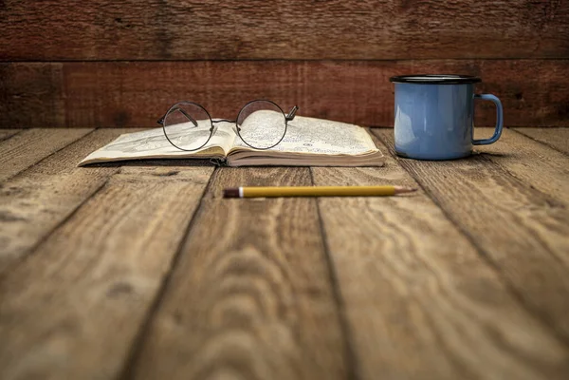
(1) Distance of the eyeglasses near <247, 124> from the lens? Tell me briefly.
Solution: About 100.5 cm.
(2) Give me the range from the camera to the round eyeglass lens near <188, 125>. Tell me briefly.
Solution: 104.2 cm or so.
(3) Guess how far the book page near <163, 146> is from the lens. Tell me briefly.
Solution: 100.0 cm.
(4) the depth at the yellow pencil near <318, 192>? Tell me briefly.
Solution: It's roughly 85.3 cm from the lens.
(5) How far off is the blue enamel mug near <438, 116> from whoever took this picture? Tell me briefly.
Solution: 96.9 cm from the camera.
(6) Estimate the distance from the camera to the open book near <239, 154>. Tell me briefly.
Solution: It's roughly 97.3 cm from the lens.
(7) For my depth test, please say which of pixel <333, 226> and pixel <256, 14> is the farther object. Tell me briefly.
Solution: It would be pixel <256, 14>.
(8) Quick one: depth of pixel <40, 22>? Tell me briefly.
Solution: The camera is 124.1 cm from pixel <40, 22>.
